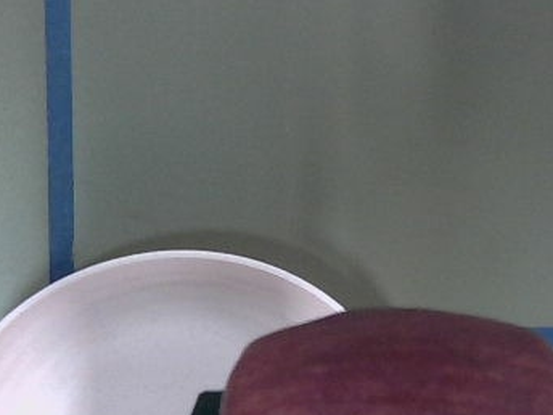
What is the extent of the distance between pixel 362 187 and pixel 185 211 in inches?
3.05

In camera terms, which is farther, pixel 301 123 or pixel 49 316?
pixel 301 123

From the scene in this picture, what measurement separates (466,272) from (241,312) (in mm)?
105

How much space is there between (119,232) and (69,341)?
0.05 metres

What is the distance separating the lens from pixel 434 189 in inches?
13.16

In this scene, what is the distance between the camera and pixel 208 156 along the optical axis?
0.32m

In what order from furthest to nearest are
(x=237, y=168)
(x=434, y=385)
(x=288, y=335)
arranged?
(x=237, y=168) > (x=288, y=335) > (x=434, y=385)

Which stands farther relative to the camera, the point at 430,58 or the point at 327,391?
the point at 430,58

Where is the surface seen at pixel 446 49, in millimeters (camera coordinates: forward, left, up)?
(328, -74, 69)

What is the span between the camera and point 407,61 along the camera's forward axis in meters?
0.33

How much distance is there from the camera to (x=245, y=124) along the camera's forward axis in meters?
0.32

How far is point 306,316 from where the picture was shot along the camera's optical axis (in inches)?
12.33

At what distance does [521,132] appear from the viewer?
33.5 cm

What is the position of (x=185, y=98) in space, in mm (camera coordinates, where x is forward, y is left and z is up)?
(321, 37, 45)

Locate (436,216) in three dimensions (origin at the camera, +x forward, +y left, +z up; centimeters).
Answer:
(33.5, -7.2, -0.4)

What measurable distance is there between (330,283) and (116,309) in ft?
0.30

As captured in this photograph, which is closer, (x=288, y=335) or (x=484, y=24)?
(x=288, y=335)

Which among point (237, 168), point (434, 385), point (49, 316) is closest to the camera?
point (434, 385)

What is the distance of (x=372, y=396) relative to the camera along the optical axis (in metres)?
0.12

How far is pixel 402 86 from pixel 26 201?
166mm

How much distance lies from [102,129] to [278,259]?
0.301 feet

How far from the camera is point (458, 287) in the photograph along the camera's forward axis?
0.34 metres

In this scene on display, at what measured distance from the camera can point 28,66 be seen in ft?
1.03
